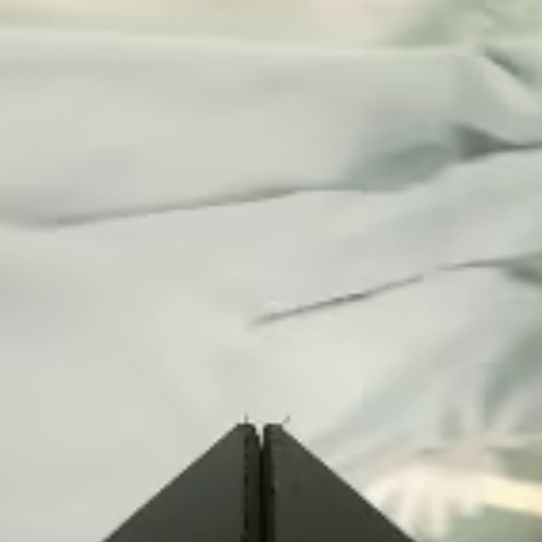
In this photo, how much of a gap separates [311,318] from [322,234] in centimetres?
3.1

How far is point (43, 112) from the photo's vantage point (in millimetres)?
267

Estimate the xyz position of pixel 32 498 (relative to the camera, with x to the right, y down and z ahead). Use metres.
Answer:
(-0.077, 0.073, 0.292)

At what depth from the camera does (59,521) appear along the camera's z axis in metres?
0.30

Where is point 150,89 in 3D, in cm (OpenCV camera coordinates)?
(-3.7, -5.5, 28.3)

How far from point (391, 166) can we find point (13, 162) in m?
0.14

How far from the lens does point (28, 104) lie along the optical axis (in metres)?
0.26

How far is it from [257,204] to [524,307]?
147 millimetres

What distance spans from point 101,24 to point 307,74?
0.247 ft

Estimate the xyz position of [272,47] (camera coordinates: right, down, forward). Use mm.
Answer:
(1, -72, 301)

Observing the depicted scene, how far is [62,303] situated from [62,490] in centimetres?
6.4

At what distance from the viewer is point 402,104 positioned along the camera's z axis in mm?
337

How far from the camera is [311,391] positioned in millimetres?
342

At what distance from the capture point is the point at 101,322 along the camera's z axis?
0.29m

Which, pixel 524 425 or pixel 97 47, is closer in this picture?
pixel 97 47

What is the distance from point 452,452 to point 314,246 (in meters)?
0.12

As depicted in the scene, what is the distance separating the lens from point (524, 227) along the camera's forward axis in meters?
0.39

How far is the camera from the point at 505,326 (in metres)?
0.39

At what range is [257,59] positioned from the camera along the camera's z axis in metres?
0.30

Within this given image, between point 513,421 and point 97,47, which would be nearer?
point 97,47
